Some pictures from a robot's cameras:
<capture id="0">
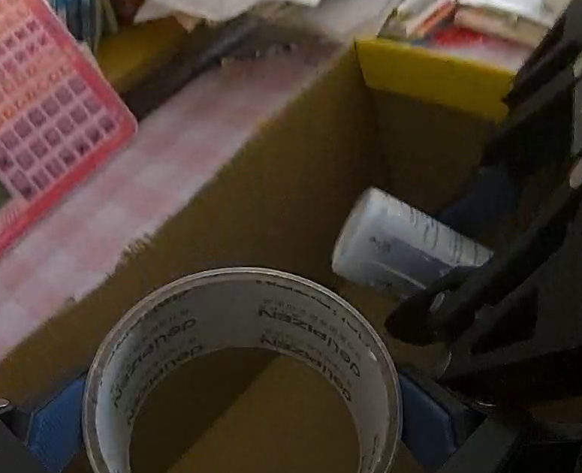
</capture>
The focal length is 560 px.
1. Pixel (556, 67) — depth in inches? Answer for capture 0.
Maybe 6.0 inches.
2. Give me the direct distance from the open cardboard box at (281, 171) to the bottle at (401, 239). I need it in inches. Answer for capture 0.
Best guess: 2.8 inches.
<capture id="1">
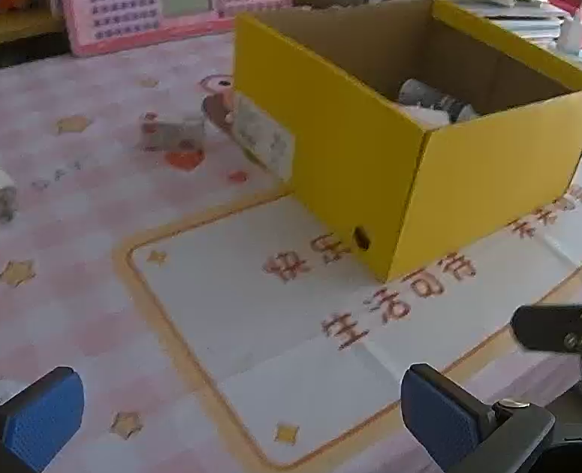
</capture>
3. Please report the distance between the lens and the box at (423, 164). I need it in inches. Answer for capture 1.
That's 12.4 inches.
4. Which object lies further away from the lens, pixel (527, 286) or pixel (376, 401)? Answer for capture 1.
Probably pixel (527, 286).
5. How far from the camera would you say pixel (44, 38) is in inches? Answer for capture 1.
I'd say 26.4 inches.
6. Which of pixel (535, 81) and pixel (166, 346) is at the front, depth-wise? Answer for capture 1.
Looks like pixel (166, 346).
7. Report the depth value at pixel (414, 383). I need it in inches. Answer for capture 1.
Close to 5.2 inches.
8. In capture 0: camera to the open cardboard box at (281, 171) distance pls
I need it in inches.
Maybe 9.3 inches.
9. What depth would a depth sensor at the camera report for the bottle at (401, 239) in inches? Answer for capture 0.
Looks like 7.3 inches.
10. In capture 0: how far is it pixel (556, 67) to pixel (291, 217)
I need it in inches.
Close to 5.2 inches.
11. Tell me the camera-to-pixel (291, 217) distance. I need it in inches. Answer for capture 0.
About 9.7 inches from the camera.
